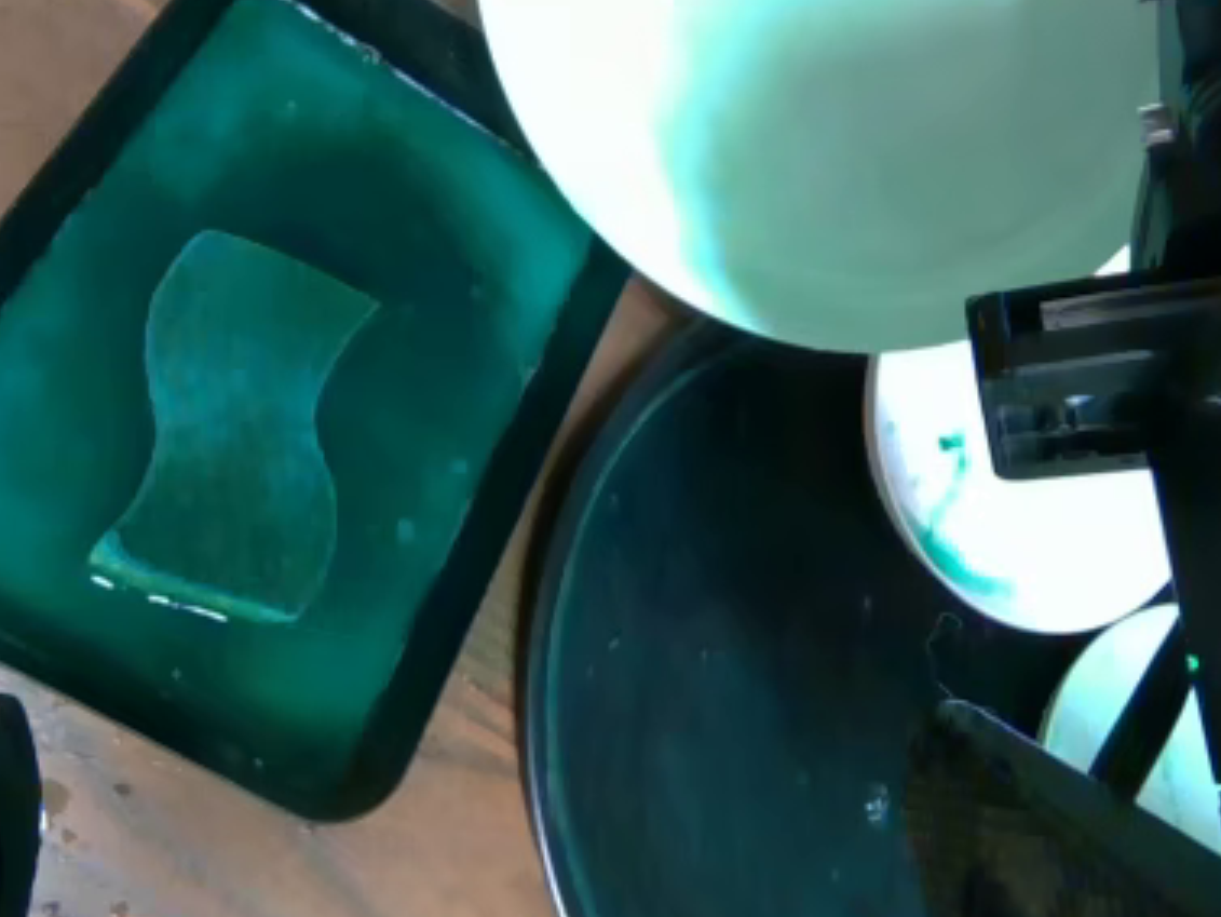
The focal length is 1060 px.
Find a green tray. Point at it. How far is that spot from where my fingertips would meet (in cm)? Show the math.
Where the fingertips would meet: pixel (462, 756), depth: about 9.5 cm
Green tray: pixel (176, 468), depth: about 34.4 cm
Forward = object depth - fingertip depth = 34.4 - 9.5 = 24.9 cm
Right of the fingertips: about -9.6 cm
Down from the fingertips: about -0.6 cm
Total distance = sqrt(forward^2 + right^2 + down^2) = sqrt(24.9^2 + (-9.6)^2 + (-0.6)^2) = 26.7 cm
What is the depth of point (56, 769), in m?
0.313
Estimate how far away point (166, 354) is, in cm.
34.4
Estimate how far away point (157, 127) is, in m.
0.375
